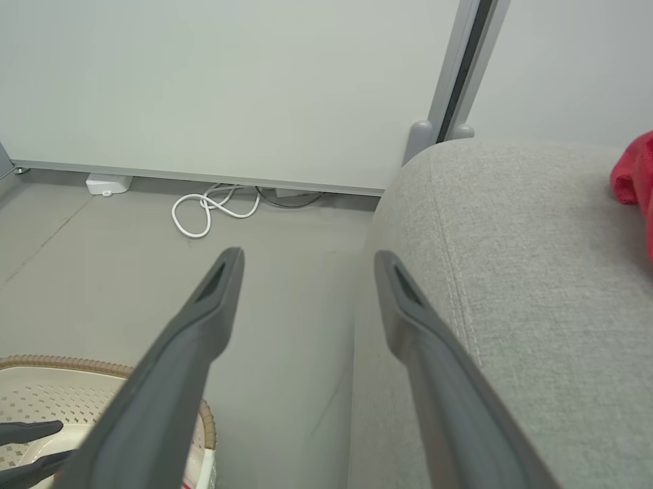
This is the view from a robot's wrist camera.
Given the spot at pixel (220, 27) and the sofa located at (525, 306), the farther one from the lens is the spot at pixel (220, 27).
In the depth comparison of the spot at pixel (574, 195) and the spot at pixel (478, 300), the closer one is the spot at pixel (478, 300).
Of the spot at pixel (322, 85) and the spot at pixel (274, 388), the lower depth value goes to the spot at pixel (274, 388).
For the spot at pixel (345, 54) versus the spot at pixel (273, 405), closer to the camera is the spot at pixel (273, 405).
